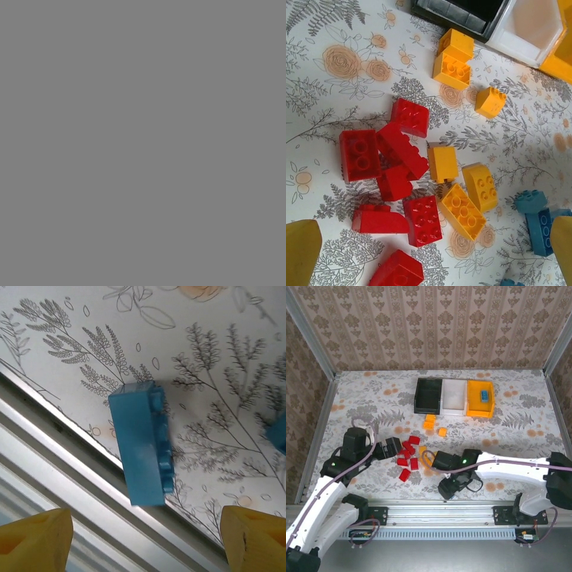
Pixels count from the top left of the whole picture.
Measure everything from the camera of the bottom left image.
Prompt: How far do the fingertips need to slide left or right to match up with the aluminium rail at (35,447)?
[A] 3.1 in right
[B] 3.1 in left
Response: [B]

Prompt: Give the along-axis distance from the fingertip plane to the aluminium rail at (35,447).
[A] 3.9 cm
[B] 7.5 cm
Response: [B]

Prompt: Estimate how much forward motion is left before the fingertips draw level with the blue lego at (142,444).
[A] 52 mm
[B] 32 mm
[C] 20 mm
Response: [B]

